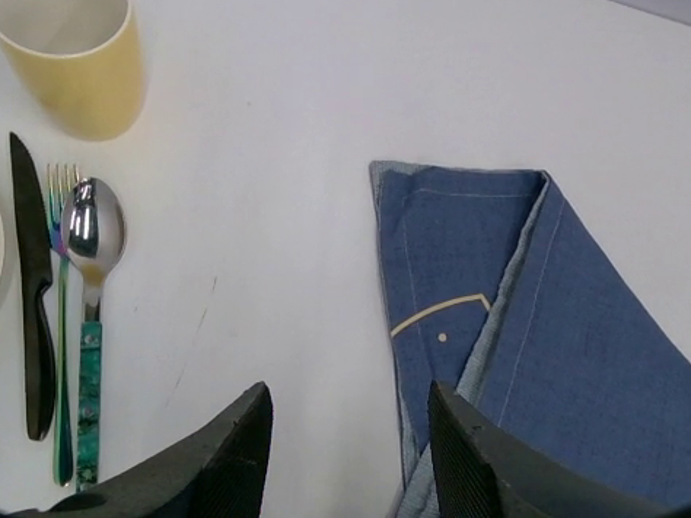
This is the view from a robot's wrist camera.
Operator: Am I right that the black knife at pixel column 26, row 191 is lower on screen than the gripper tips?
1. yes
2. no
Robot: 2
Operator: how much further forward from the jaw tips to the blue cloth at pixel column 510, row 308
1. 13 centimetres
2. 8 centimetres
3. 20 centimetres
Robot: 3
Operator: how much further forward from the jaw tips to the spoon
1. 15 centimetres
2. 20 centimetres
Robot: 2
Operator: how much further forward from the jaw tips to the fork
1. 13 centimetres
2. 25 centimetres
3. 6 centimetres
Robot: 2
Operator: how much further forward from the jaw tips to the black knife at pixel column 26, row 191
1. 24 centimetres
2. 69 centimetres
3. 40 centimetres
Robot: 1
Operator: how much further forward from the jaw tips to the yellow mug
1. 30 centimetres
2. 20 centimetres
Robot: 1
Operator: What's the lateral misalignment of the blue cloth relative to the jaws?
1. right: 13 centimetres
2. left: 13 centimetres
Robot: 1
